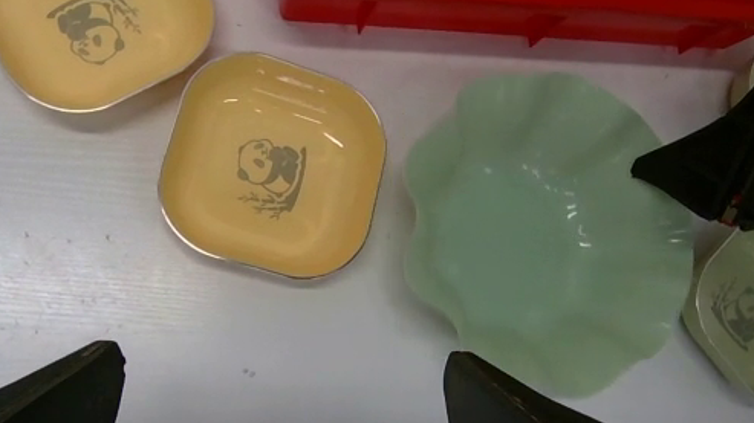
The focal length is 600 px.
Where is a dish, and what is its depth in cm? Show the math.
Location: (554, 258)
Edges: (441, 122), (663, 343)
Size in pixels = √((663 - 441)² + (343 - 122)²) = 313 px
Real size ≈ 23.0 cm
Distance = focal length · real size / size in pixels = 600 · 23.0 / 313 = 44.1 cm
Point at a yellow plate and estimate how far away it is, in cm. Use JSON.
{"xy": [92, 9], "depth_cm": 41.1}
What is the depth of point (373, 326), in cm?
43.4
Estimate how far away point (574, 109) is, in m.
0.456
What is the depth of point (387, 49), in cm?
45.6
